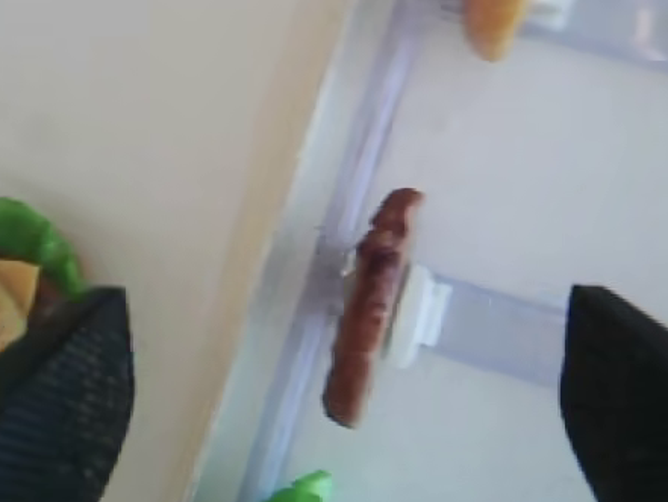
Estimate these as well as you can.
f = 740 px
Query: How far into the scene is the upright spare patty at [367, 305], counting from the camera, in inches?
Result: ~10 in
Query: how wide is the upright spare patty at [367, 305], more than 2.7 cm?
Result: no
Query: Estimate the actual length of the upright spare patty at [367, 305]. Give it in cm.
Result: ~9 cm
